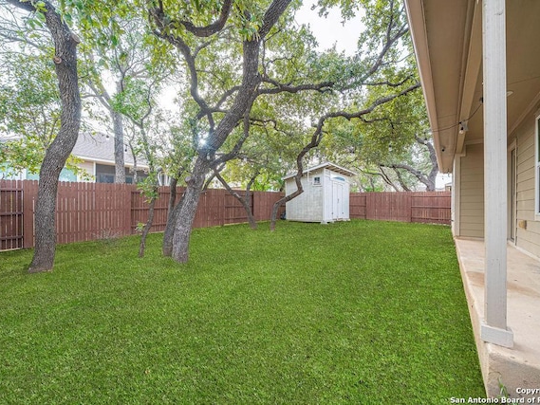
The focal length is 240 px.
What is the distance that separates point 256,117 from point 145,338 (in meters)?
6.77

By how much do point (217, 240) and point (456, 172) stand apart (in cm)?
628

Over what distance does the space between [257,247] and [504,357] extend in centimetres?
451

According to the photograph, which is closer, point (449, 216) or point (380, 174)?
point (449, 216)

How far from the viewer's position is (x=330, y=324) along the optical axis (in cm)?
207

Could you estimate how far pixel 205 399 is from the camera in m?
1.34

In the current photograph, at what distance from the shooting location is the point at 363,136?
333 inches

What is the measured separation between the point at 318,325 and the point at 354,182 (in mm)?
24700

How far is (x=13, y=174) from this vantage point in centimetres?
627

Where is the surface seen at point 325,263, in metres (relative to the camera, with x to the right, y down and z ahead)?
(0.97, 1.04, 4.06)

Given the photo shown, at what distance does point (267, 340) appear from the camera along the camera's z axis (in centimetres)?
186

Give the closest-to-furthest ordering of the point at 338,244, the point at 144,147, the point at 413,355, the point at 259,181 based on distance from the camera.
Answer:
the point at 413,355 < the point at 144,147 < the point at 338,244 < the point at 259,181

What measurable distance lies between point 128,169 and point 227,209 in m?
7.00

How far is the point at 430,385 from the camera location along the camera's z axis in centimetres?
138

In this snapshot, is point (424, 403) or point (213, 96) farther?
point (213, 96)

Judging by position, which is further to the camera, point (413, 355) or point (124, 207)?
point (124, 207)

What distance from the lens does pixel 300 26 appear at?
5206 mm

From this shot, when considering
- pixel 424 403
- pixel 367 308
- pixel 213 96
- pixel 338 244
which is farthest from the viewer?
pixel 213 96

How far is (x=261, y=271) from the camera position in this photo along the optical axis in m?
3.62

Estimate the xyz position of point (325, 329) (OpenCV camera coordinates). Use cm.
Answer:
(48, 107, 200)

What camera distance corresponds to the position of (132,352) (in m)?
1.75

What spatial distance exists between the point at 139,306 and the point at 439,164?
27.8 ft

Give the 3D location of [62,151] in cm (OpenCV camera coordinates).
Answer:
(-316, -78, 372)
